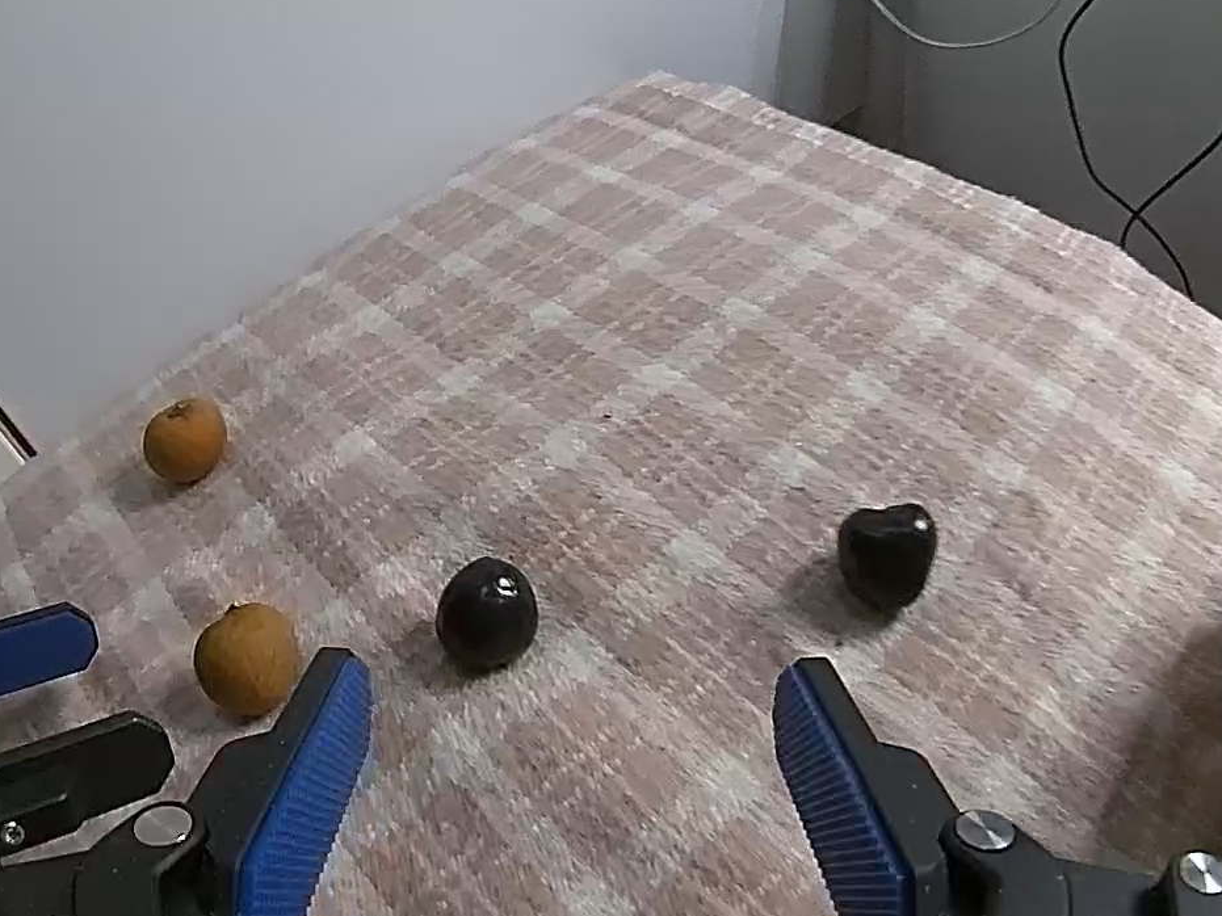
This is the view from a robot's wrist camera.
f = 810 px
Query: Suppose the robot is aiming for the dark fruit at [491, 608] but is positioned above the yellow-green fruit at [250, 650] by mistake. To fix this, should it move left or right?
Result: right
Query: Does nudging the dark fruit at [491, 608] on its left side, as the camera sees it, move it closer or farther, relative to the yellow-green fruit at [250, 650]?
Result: farther
